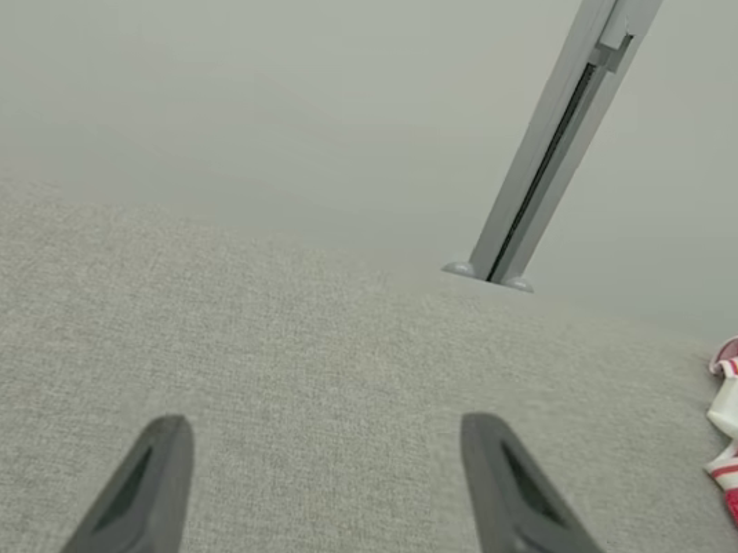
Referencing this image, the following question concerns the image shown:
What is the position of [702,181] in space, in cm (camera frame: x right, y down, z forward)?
(35.4, -9.8, 75.9)

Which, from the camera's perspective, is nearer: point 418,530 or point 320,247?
point 418,530

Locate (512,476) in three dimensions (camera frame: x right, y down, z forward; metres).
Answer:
(0.019, 0.026, 0.088)

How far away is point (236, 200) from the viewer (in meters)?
0.754

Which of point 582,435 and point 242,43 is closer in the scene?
point 582,435

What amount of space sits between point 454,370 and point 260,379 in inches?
3.82

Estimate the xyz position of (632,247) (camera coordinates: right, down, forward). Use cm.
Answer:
(29.7, -3.0, 79.5)

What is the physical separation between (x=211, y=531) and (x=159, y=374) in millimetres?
77

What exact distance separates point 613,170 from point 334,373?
562mm

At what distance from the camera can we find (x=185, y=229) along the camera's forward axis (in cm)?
39.0

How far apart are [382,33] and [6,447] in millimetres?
570

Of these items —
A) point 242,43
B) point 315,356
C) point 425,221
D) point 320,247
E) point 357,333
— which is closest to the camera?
point 315,356

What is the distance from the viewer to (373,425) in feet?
0.851

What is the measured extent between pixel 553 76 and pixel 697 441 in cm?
47.3

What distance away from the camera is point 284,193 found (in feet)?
2.469

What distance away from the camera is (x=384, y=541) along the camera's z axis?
0.209 m

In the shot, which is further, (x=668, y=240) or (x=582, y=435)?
(x=668, y=240)

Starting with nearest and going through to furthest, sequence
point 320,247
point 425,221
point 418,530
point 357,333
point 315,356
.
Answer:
1. point 418,530
2. point 315,356
3. point 357,333
4. point 320,247
5. point 425,221

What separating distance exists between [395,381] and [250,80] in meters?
0.486

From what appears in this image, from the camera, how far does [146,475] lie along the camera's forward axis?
87 mm

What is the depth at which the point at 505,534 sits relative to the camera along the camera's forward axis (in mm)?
79

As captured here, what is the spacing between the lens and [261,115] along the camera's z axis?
714 mm

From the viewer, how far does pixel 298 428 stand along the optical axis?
0.246 m
